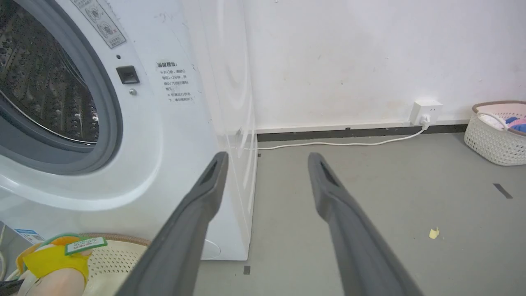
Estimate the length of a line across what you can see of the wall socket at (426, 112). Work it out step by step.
Real span ≈ 11.2 cm
Edges: (411, 112), (441, 112)
Span in the image = 441 - 411 = 30 px
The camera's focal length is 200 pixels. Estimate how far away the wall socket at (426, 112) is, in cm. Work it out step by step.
Distance from the camera = focal length · real span / span in the image = 200 · 11.2 / 30 = 74.7 cm
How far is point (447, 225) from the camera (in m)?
0.54
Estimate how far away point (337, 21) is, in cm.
63.8
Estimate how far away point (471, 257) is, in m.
0.47
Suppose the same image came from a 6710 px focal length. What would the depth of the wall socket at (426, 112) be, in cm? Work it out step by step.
Distance from the camera = focal length · real span / span in the image = 6710 · 11.2 / 30 = 2505.1 cm
